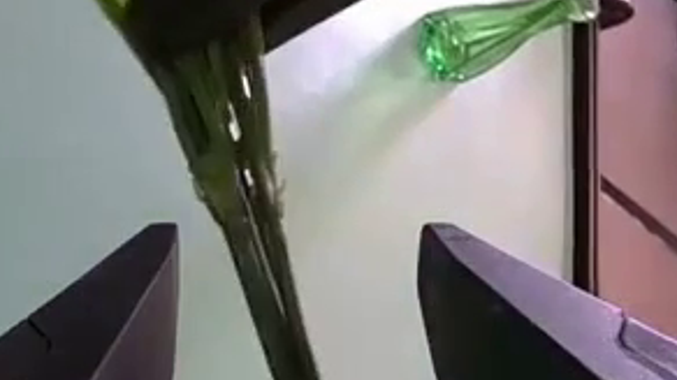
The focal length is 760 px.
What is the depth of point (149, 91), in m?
0.448
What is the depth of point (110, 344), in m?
0.068
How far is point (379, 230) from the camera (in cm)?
54.5
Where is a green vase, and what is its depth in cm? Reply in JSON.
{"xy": [474, 35], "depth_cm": 60.1}
